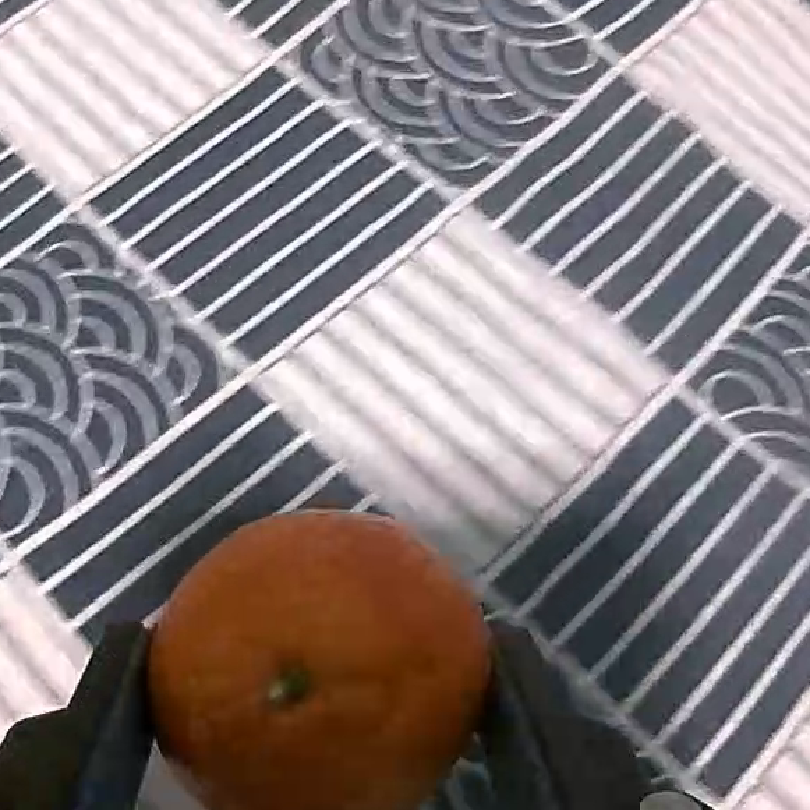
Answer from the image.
required jaw opening for the large round orange seen at (322, 653) ... 4.2 centimetres
the large round orange seen at (322, 653) depth (from camera) ... 9.5 centimetres
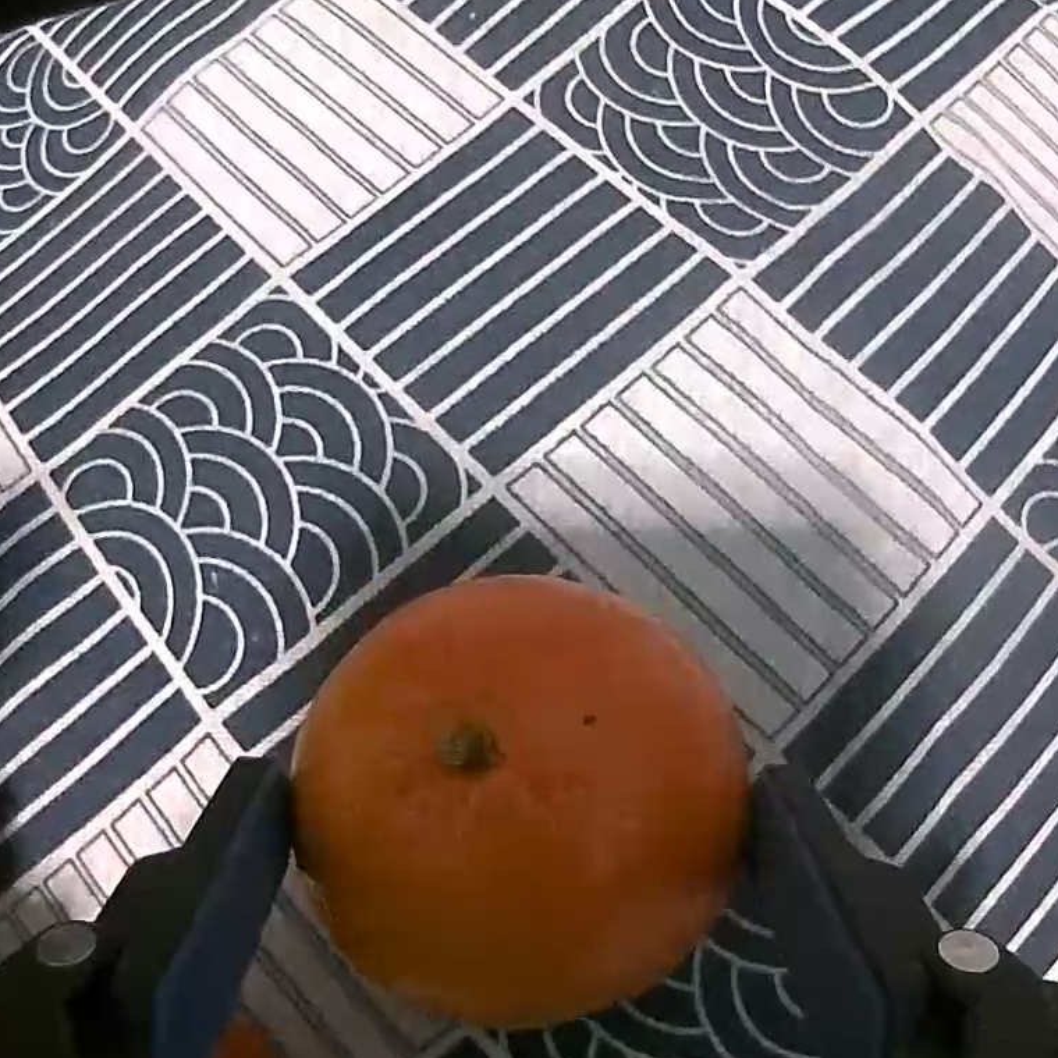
the large round orange seen at (518, 770) depth (from camera) ... 9.7 centimetres
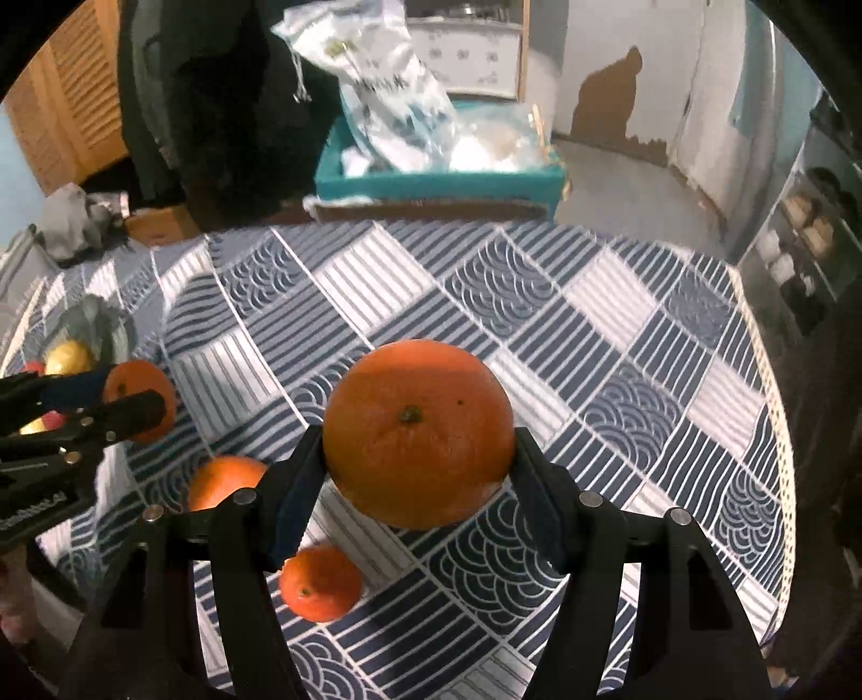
the large round orange seen at (417, 421) depth (from camera) ... 9.4 centimetres
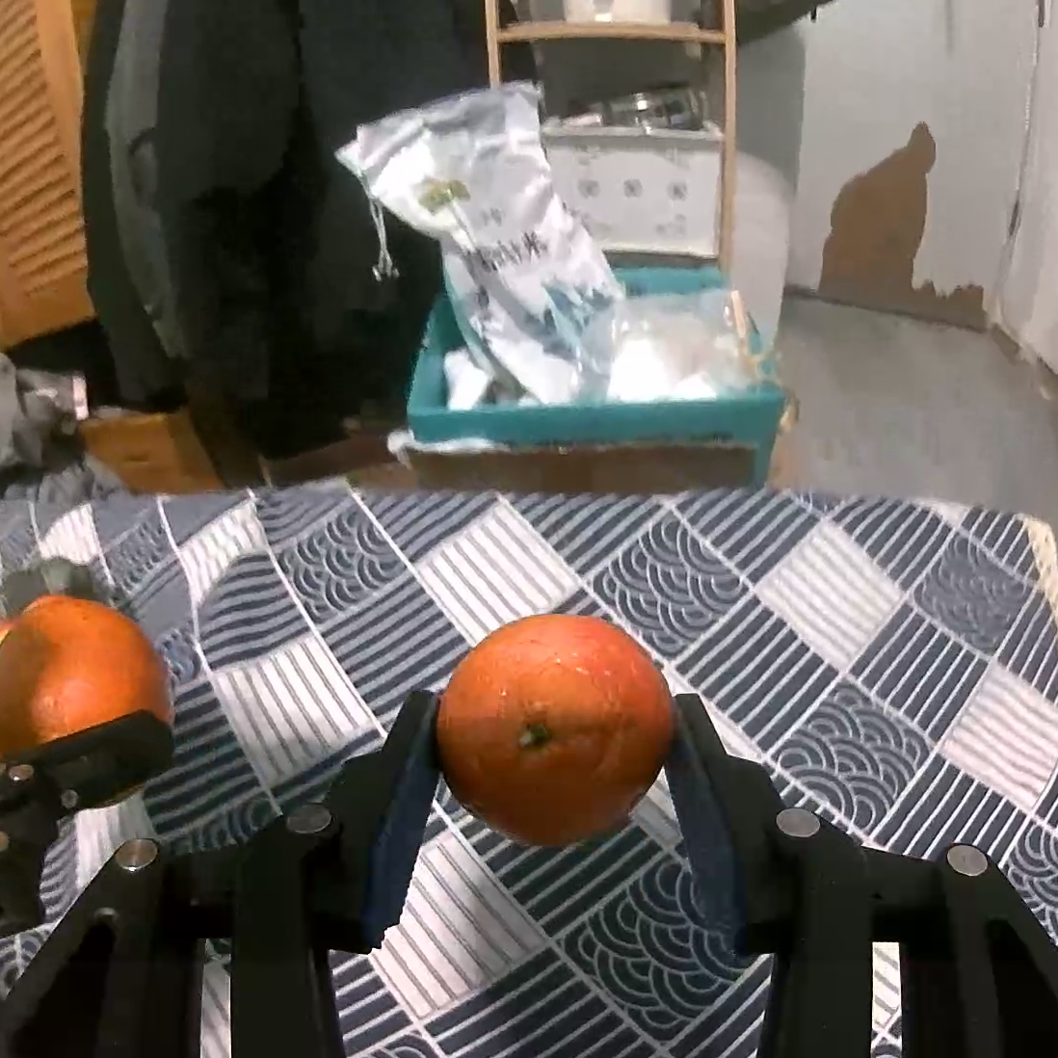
the large round orange seen at (557, 712) depth (from camera) ... 9.6 centimetres
